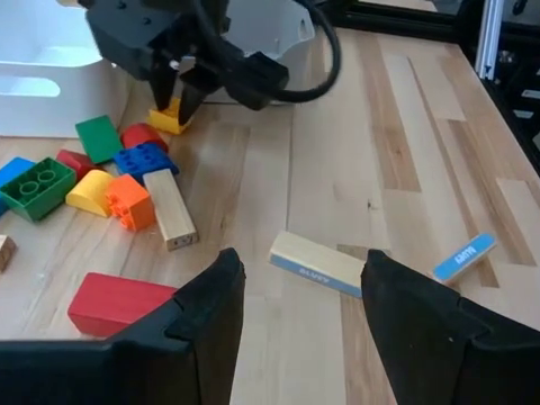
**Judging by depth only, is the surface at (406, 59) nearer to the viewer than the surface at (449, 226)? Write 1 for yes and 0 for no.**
0

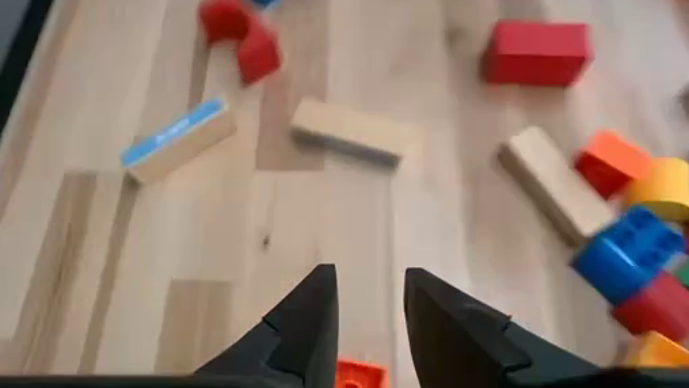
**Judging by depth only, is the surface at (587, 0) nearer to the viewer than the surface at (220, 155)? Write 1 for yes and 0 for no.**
0

